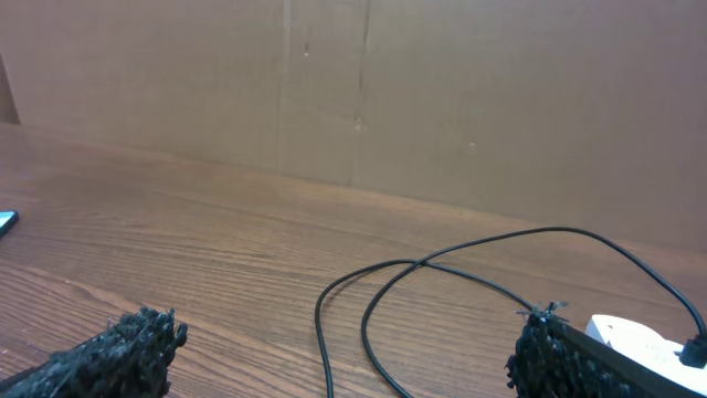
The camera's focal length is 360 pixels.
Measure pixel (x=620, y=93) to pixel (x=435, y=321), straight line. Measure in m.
0.418 m
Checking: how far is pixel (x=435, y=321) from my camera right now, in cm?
36.5 cm
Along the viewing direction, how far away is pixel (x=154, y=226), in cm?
48.5 cm
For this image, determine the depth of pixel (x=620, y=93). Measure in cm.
49.6 cm
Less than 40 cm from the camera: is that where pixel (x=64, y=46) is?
No
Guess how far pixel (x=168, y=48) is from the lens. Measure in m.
0.666 m
